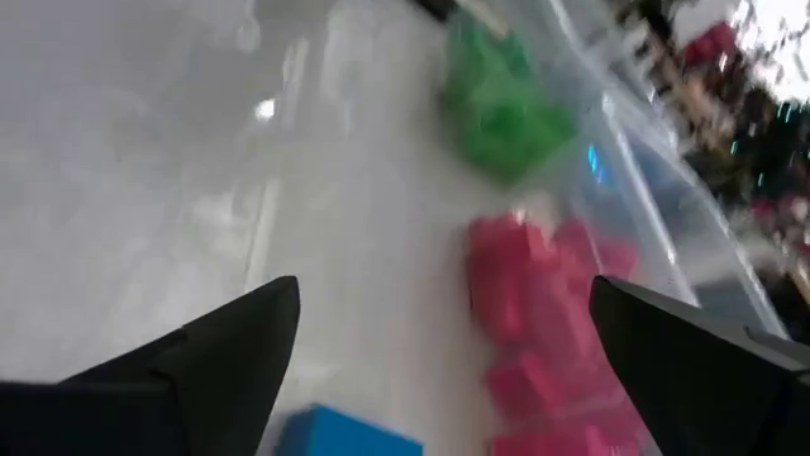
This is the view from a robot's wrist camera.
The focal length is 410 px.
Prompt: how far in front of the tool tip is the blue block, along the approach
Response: 1.5 inches

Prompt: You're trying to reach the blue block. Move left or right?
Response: left

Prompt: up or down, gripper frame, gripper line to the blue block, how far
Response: down 3.5 inches

